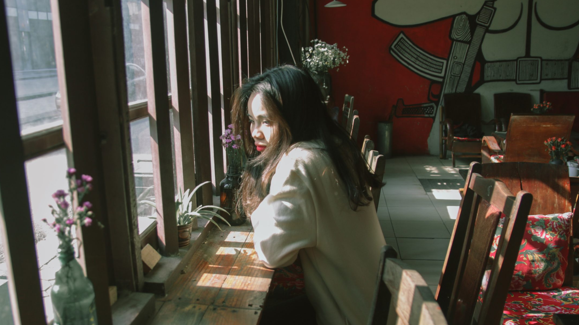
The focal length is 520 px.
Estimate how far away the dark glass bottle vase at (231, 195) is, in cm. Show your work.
Endpoints: (228, 166), (235, 225)
Actual size ≈ 26.9 cm
Size in pixels = √((235 - 228)² + (225 - 166)²) = 59 px
Distance from the camera = focal length · actual size / size in pixels = 520 · 26.9 / 59 = 237.1 cm
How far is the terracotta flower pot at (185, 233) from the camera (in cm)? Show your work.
Endpoints: (184, 224), (186, 246)
Actual size ≈ 8.1 cm
Size in pixels = √((186 - 184)² + (246 - 224)²) = 22 px
Distance from the camera = focal length · actual size / size in pixels = 520 · 8.1 / 22 = 191.5 cm
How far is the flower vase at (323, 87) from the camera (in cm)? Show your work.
Endpoints: (311, 71), (327, 100)
Actual size ≈ 37.8 cm
Size in pixels = √((327 - 311)² + (100 - 71)²) = 33 px
Distance from the camera = focal length · actual size / size in pixels = 520 · 37.8 / 33 = 595.6 cm
